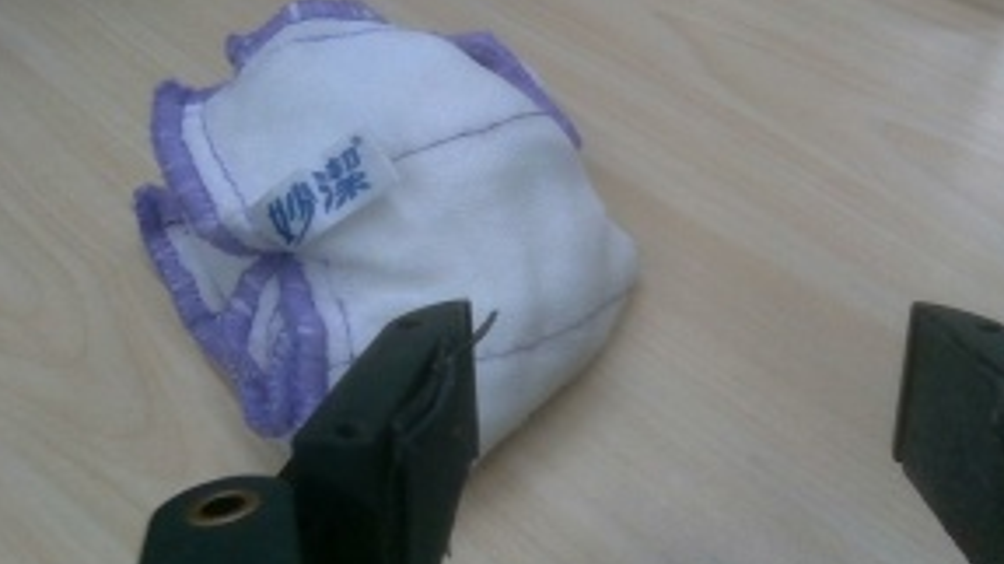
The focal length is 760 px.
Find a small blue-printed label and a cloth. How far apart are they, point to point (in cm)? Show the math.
Small blue-printed label: pixel (316, 197), depth ≈ 13.7 cm
Cloth: pixel (376, 190), depth ≈ 13.9 cm
Gap in the image plane ≈ 1.0 cm
Depth gap = 13.9 - 13.7 = 0.2 cm
Straight-line distance = √(gap in the image plane² + depth gap²) = √(1.0² + 0.2²) = 1.0 cm
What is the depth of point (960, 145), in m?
0.216
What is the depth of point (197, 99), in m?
0.156
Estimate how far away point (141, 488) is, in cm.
16.1
